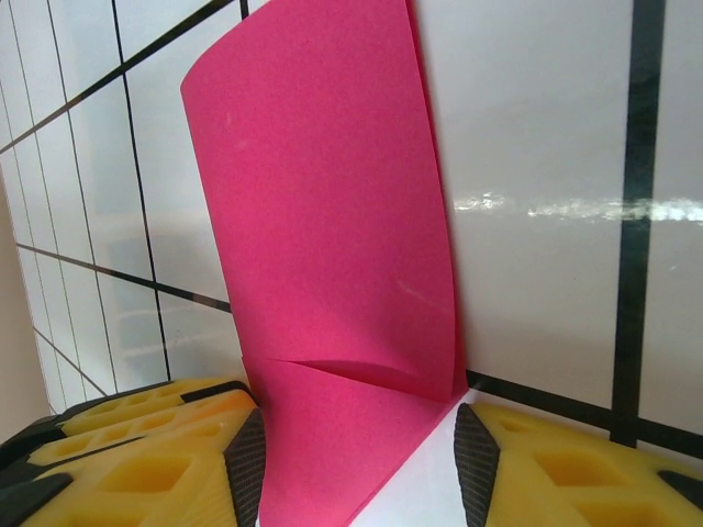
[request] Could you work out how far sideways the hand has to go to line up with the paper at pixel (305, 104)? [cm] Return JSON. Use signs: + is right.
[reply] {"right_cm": -1.4}
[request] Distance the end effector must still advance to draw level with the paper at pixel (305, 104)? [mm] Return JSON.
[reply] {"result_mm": 49}
